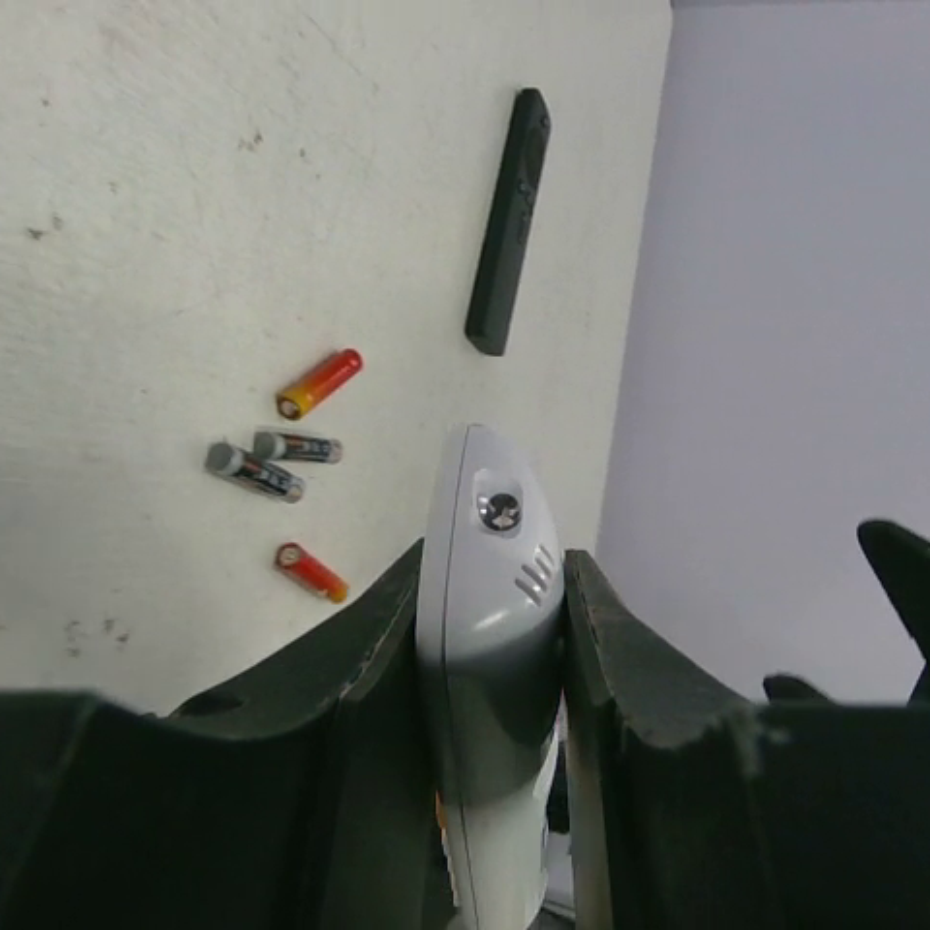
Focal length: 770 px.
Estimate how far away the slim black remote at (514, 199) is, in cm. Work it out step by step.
True span ≈ 15.2 cm
Edge pixels: (482, 351), (537, 91)
Span in the image = √((537 − 482)² + (351 − 91)²) = 266 px
Depth = focal length × true span / span in the image = 770 × 15.2 / 266 = 44.0 cm
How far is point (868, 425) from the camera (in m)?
0.781
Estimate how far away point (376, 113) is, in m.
0.294
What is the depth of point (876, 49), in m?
0.794
